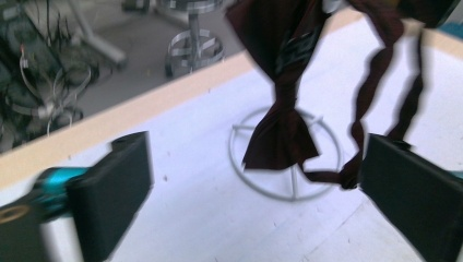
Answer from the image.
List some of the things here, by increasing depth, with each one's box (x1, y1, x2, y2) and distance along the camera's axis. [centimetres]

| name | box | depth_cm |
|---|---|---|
| round metal wire stand | [228, 108, 343, 202] | 26.0 |
| metal stool | [158, 0, 224, 78] | 128.9 |

